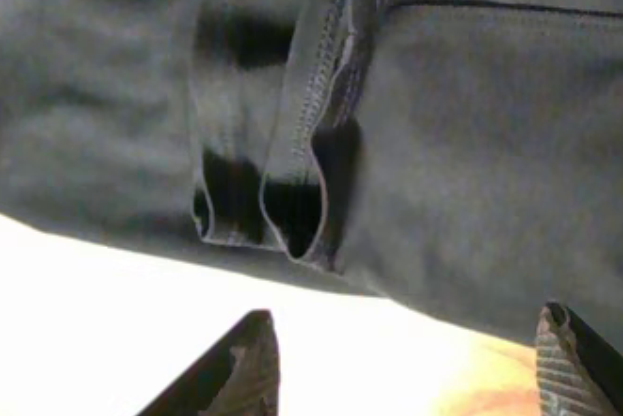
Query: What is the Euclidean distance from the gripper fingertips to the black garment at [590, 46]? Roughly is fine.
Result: Looks like 11 cm.
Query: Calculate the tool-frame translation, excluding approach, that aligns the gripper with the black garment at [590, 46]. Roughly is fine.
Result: Shift 5 cm right and 2 cm up.
